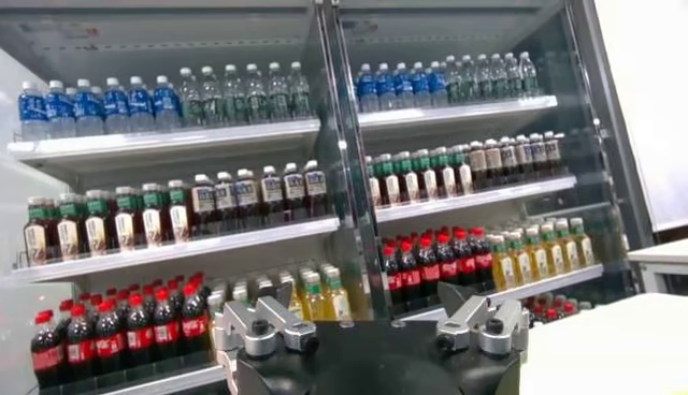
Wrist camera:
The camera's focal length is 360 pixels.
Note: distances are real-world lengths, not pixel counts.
**Question:** Please give distance of point [624, 74] from point [294, 188].
**Answer:** 2.36 meters

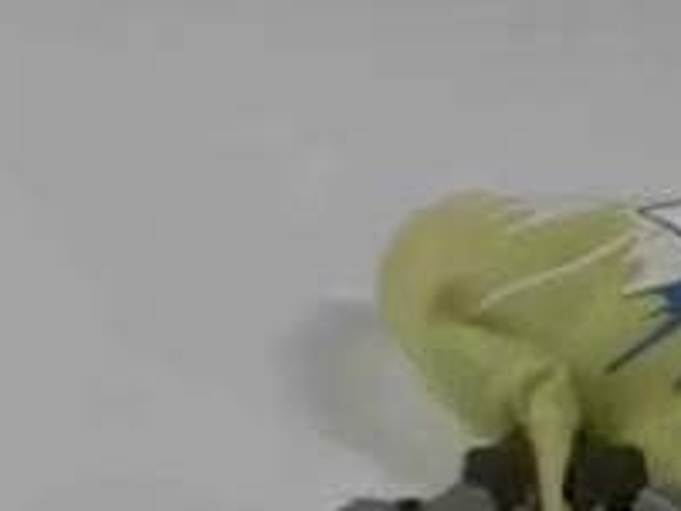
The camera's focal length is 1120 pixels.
**Question:** Please give distance of point [228, 292] from point [245, 489].
**Answer:** 0.07 meters

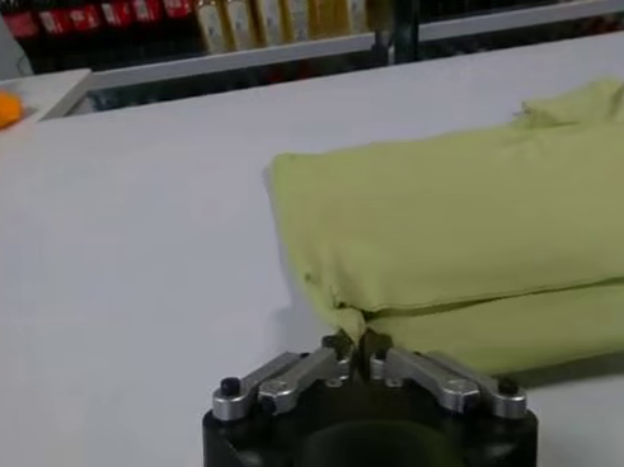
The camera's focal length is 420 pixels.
**Question:** Please give distance of point [197, 437] from point [62, 227].
**Answer:** 0.27 meters

